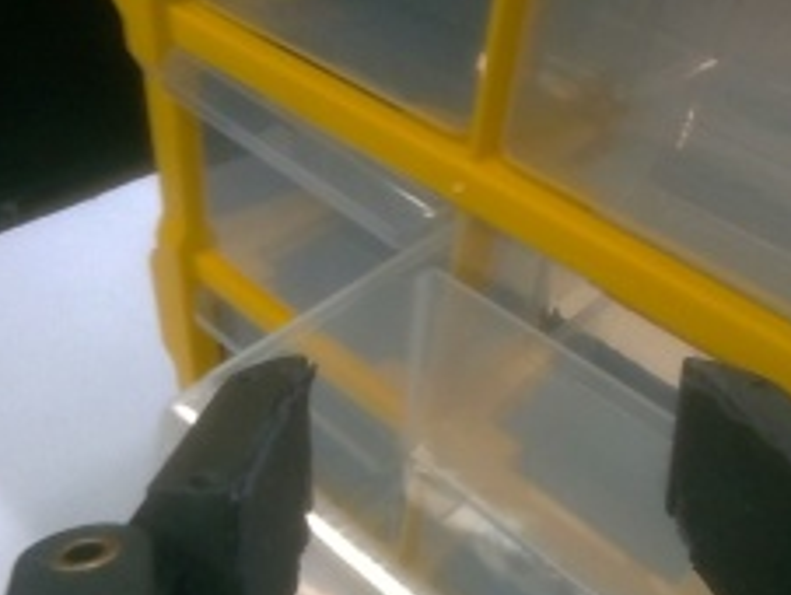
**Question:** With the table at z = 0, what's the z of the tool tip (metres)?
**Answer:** approximately 0.230 metres

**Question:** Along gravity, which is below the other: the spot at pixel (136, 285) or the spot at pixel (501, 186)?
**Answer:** the spot at pixel (136, 285)

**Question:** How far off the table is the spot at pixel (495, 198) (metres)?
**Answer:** approximately 0.212 metres

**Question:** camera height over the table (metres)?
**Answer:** approximately 0.312 metres

